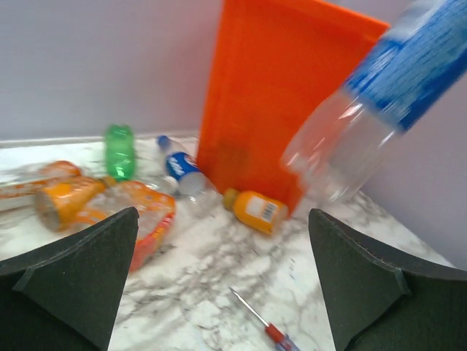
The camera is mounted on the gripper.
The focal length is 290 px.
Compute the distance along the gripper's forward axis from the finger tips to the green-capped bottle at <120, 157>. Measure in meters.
Approximately 0.292 m
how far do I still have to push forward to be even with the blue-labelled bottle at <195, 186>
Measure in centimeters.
Approximately 26.6 cm
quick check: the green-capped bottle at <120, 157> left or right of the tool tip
Left
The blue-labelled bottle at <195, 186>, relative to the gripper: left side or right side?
Left
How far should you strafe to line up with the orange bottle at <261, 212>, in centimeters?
5.3 cm to the right
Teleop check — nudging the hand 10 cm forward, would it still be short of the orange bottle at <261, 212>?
Yes
